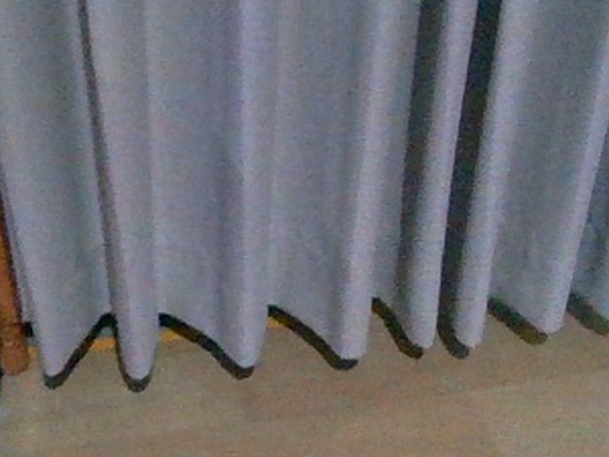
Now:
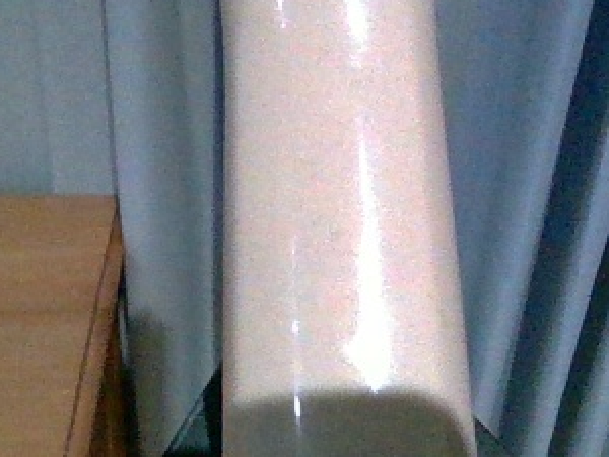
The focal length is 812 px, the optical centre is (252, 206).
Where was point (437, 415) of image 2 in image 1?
on the gripper
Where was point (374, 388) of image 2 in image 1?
out of view
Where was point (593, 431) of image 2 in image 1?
[494, 198]
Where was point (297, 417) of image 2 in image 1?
out of view
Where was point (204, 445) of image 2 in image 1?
on the gripper
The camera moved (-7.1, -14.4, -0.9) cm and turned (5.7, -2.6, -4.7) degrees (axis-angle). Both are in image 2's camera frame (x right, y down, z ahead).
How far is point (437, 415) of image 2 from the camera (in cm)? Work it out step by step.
In image 1: it moves with the camera, so can't triangulate
Depth by eye ~ 7.0 cm
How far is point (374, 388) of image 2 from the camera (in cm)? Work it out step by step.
In image 1: out of view, so can't triangulate
Depth by eye ~ 6.9 cm
